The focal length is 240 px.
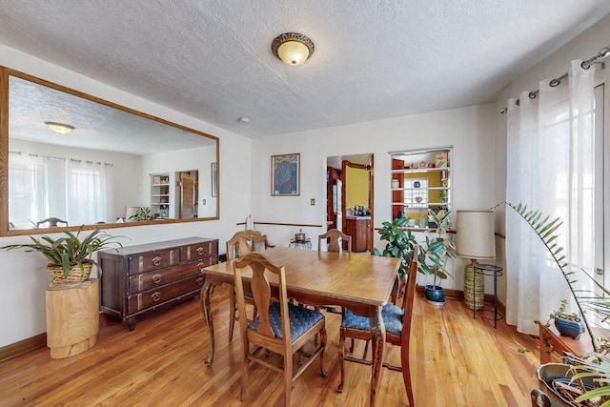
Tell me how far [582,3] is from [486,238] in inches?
80.2

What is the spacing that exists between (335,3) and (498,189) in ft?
9.37

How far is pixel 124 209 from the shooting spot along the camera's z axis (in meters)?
2.72

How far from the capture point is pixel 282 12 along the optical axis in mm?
1583

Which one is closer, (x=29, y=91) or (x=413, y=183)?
(x=29, y=91)

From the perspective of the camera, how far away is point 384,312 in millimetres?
1729

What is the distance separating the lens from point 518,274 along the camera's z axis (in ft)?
7.48

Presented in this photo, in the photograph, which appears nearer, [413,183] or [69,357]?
[69,357]

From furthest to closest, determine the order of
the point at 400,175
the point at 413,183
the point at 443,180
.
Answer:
the point at 413,183
the point at 400,175
the point at 443,180

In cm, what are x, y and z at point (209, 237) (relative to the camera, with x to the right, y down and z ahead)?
(-153, 55, 377)

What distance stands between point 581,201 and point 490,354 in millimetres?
1374

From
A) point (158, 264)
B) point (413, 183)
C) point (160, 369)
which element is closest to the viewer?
point (160, 369)

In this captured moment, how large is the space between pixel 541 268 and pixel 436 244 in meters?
1.04

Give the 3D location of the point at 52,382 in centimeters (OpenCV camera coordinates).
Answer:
(-179, 127, 167)

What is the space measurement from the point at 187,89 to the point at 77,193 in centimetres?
154

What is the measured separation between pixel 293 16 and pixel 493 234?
2924 millimetres

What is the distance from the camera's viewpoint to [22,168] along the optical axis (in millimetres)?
2014

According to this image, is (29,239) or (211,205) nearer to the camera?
(29,239)

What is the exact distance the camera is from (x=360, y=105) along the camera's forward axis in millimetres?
3115

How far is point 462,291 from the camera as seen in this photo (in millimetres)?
3195

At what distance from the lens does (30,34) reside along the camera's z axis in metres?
1.79

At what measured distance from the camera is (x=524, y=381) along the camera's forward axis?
5.48 ft

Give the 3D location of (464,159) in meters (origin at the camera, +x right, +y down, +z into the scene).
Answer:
(2.17, -0.60, 3.20)
